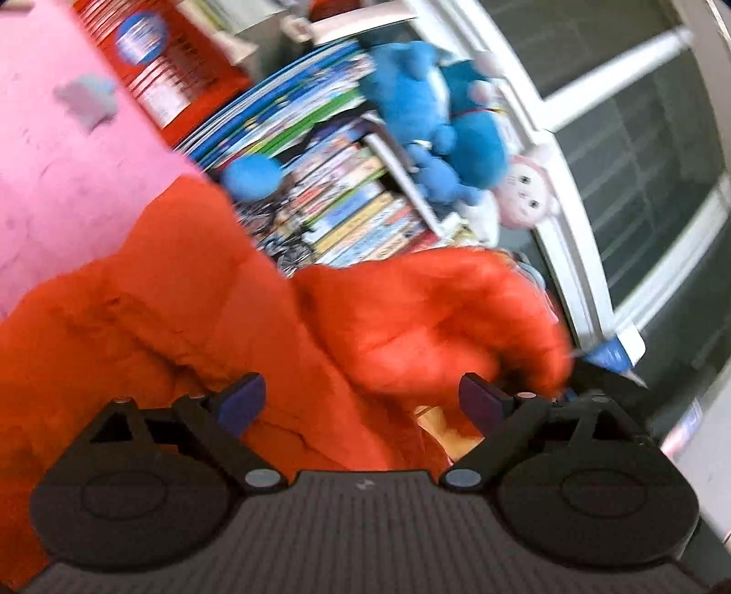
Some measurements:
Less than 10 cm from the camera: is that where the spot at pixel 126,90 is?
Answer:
no
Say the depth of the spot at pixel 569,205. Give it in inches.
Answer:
27.7 in
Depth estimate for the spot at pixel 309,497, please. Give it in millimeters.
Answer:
54 mm
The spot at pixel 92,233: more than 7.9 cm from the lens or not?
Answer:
yes
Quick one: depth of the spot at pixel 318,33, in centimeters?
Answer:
34.8 cm
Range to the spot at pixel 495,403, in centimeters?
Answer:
10.7 cm
